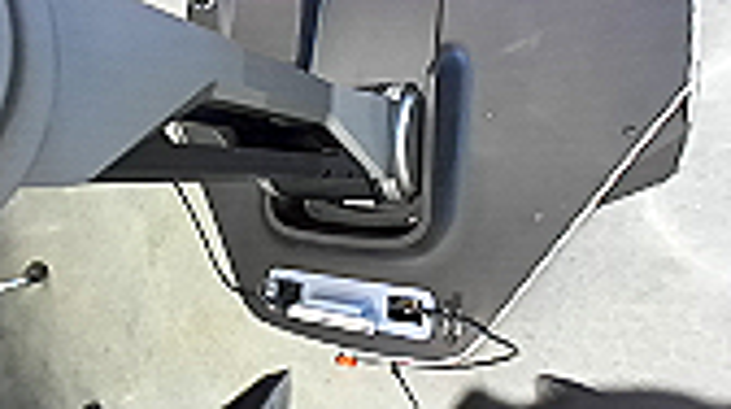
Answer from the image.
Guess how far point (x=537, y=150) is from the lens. About 38.2 cm.
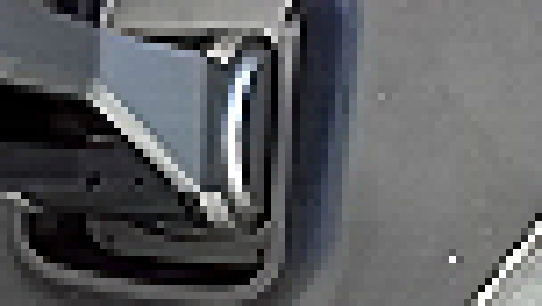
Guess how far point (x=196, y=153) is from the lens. About 35.4 cm.
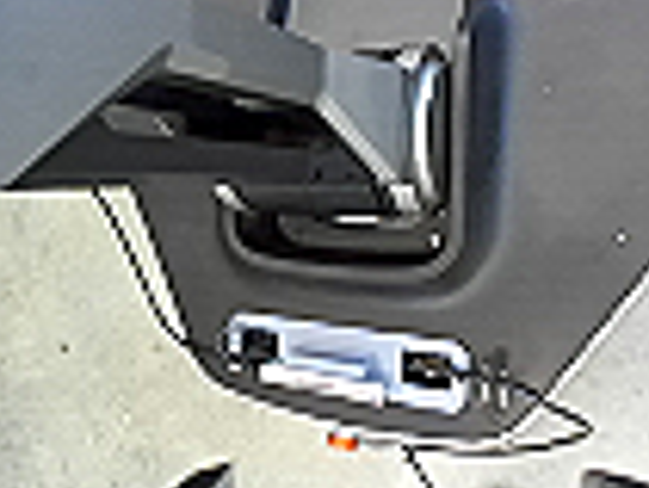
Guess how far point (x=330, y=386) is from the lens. About 47.6 cm.
